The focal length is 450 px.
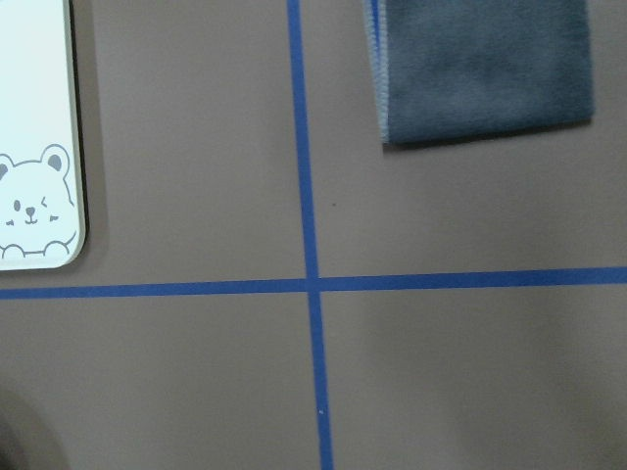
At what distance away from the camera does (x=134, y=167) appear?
38.5 centimetres

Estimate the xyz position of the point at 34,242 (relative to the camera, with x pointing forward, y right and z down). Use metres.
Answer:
(0.425, -0.263, 0.008)

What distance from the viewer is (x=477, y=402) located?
294mm

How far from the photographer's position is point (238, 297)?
1.158 feet

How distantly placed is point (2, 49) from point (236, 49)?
0.261 metres

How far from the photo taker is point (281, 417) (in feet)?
1.125

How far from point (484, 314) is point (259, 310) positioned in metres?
0.162

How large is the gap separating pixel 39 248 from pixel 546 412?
1.429ft

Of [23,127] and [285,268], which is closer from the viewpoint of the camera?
[285,268]

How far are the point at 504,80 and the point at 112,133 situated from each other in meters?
0.313

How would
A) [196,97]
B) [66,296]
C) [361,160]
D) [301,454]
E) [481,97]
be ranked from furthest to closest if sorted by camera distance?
[66,296], [196,97], [301,454], [361,160], [481,97]

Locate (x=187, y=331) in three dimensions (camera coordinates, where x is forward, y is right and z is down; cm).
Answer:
(37.0, -10.4, 8.0)

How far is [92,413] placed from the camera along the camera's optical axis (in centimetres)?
40.8

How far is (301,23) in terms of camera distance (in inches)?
12.93

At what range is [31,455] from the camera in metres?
0.437

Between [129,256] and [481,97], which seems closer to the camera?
[481,97]

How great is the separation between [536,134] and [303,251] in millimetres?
171

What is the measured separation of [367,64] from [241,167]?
0.120 m

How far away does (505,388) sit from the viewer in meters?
0.288

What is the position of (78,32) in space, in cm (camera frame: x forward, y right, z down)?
(40.3, -21.0, -17.9)

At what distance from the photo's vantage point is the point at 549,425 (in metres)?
0.279

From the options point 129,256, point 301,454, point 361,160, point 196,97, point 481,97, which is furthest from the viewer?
point 129,256

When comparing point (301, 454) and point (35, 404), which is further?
point (35, 404)
